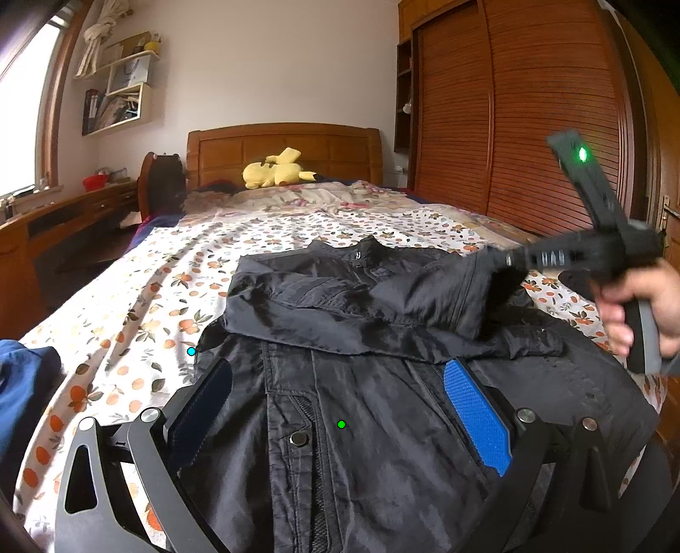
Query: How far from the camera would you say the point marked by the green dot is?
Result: about 0.21 metres
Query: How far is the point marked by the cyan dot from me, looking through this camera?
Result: about 0.29 metres
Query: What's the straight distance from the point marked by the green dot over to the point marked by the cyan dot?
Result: about 0.21 metres
